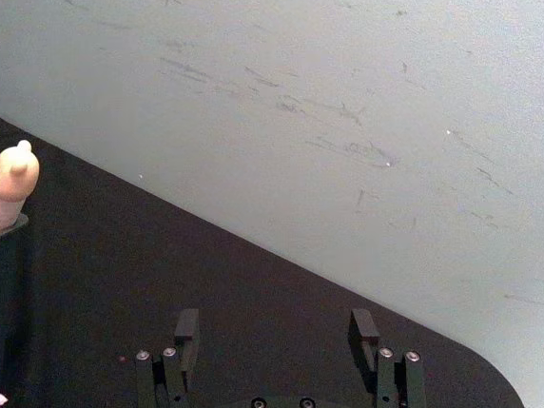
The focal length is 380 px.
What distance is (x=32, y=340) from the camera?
0.253 meters

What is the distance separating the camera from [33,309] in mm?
272

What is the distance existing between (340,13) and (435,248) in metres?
0.259

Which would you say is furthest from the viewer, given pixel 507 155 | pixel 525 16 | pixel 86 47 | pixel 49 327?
pixel 86 47

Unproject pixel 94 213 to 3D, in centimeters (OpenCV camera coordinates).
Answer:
(-18.6, 1.0, 38.5)

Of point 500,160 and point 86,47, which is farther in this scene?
point 86,47

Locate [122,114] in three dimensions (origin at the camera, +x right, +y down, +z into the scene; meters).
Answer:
(-0.181, -0.108, 0.443)

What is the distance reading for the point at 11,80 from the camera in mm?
464

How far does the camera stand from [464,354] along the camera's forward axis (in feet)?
1.327

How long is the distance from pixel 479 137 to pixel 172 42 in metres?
0.325

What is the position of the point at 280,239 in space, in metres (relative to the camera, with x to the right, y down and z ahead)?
(0.009, 0.042, 0.449)

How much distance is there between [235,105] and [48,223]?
22.3 cm

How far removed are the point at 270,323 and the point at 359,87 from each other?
9.54 inches

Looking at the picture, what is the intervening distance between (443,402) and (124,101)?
0.457 meters

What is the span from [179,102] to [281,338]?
0.275m

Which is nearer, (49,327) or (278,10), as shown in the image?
(49,327)

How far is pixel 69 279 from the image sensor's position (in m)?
0.305

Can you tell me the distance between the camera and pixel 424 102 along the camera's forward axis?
359mm

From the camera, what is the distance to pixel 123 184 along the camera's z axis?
448mm

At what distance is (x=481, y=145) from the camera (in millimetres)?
360

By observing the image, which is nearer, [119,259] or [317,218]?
[119,259]

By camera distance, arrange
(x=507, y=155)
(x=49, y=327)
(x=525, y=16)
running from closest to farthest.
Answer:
(x=49, y=327) → (x=525, y=16) → (x=507, y=155)

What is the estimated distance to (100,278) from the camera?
31.8cm
